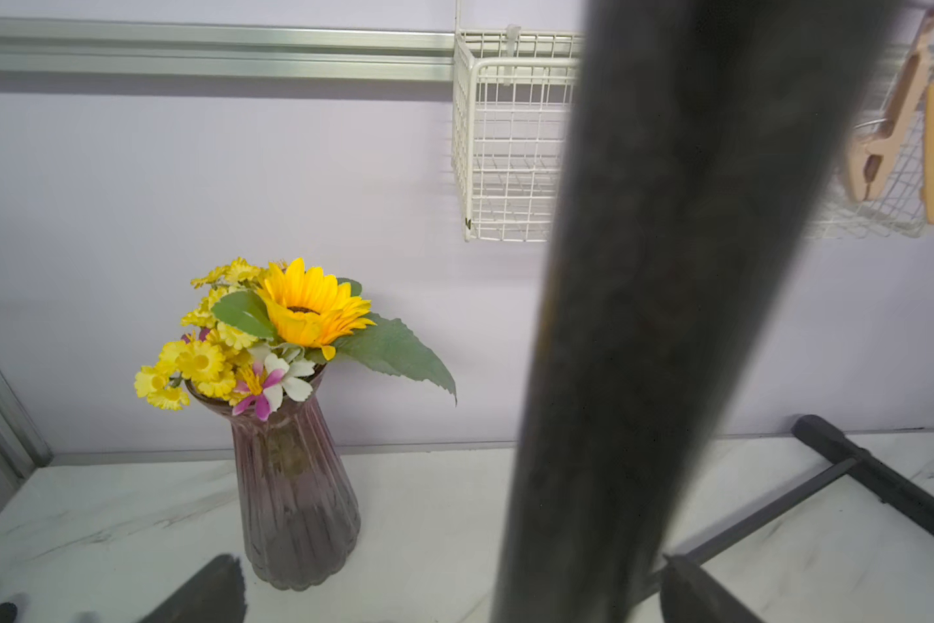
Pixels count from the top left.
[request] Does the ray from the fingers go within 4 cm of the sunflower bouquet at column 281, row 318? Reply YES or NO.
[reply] NO
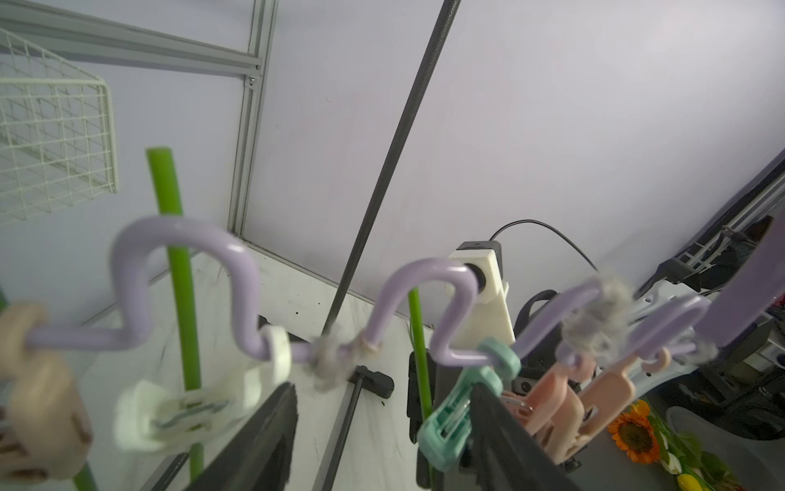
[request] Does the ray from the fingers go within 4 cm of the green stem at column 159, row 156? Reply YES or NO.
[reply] NO
